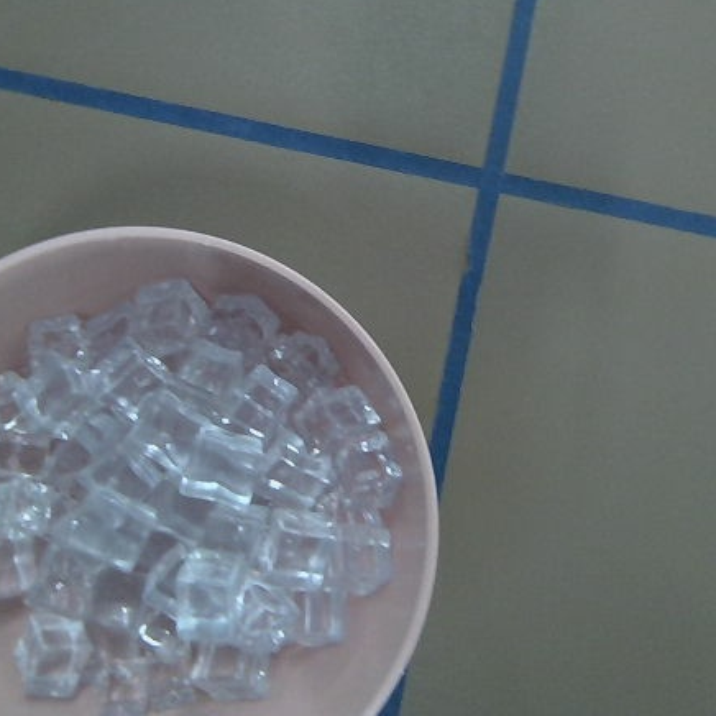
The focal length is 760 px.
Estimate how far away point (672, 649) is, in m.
0.358
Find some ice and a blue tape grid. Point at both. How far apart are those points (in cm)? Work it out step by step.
Ice: pixel (53, 654), depth: about 29.9 cm
Blue tape grid: pixel (491, 181), depth: about 36.4 cm
Offset across the image: about 27.0 cm
Depth offset = 36.4 - 29.9 = 6.5 cm
Total distance = sqrt(offset across the image^2 + depth offset^2) = sqrt(27.0^2 + 6.5^2) = 27.8 cm
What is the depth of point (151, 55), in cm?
36.0
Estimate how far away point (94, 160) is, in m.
0.356
